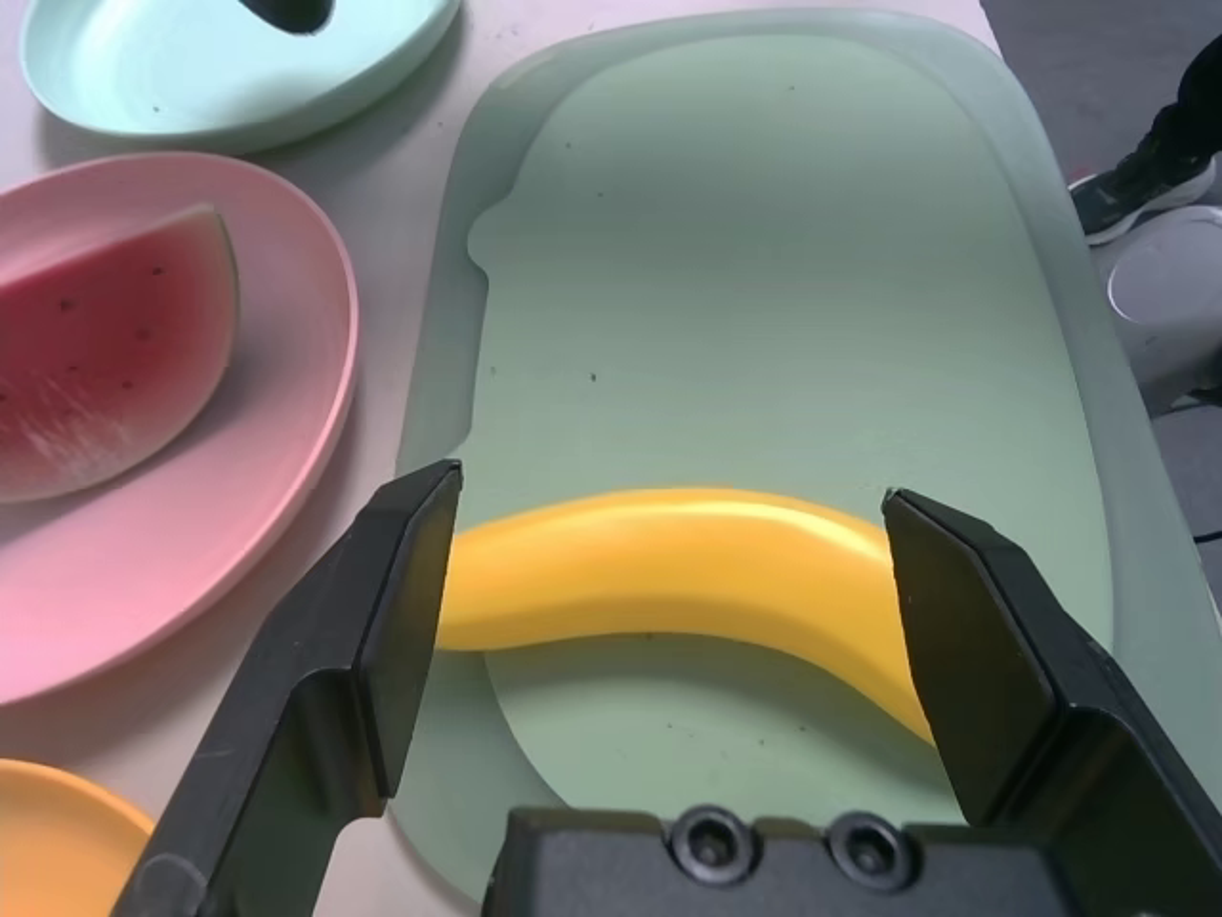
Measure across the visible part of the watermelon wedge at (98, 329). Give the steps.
Actual size ≈ 6.4 cm
Opposite edges: (71, 255), (147, 457)
Apparent size = √((147 - 71)² + (457 - 255)²) = 216 px
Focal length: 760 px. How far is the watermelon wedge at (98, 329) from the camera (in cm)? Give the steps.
Distance = focal length × actual size / apparent size = 760 × 6.4 / 216 = 22.5 cm
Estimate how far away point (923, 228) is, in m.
0.237
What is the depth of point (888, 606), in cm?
15.6
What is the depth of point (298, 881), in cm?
7.6
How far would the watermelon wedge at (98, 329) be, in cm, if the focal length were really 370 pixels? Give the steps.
Distance = focal length × actual size / apparent size = 370 × 6.4 / 216 = 11.0 cm
